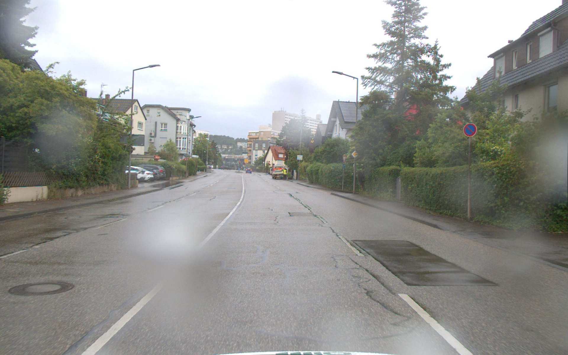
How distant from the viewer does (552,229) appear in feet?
43.6

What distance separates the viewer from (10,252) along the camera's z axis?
9.18m

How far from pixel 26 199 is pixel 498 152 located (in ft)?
59.8

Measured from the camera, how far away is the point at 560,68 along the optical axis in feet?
62.7

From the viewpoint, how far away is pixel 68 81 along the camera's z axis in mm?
22204

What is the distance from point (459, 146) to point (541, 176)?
494 cm

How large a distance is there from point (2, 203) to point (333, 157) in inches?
1357

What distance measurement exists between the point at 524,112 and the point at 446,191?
604 cm

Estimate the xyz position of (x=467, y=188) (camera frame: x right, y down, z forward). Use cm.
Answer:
(587, 42, 1565)

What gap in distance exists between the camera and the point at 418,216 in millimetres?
16474

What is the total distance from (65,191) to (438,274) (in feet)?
67.9

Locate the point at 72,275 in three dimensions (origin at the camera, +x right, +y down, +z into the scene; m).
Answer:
(-3.27, 1.45, 7.23)

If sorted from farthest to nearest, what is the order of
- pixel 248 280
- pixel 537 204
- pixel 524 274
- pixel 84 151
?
pixel 84 151 → pixel 537 204 → pixel 524 274 → pixel 248 280

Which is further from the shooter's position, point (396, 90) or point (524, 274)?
point (396, 90)

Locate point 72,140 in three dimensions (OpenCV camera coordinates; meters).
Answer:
(-9.58, -1.47, 21.23)

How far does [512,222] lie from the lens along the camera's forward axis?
45.2ft

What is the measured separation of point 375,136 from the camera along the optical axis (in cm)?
3144

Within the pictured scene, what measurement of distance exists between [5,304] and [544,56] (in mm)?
22857

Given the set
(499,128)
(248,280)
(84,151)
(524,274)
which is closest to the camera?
(248,280)

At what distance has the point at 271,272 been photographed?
7.64 meters

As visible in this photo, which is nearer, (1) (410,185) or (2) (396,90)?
(1) (410,185)

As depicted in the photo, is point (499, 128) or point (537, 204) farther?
point (499, 128)

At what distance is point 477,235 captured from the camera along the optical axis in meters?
12.4
